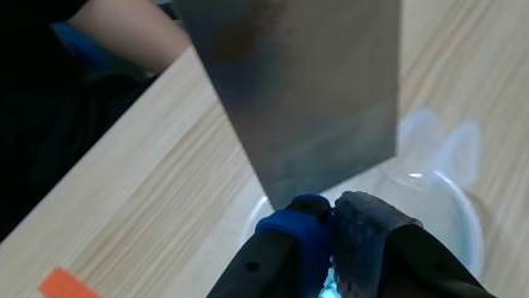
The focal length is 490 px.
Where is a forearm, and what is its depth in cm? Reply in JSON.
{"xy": [119, 17], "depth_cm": 63.8}
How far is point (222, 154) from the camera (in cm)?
35.7
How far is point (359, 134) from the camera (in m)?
0.14
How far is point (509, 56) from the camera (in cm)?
34.0
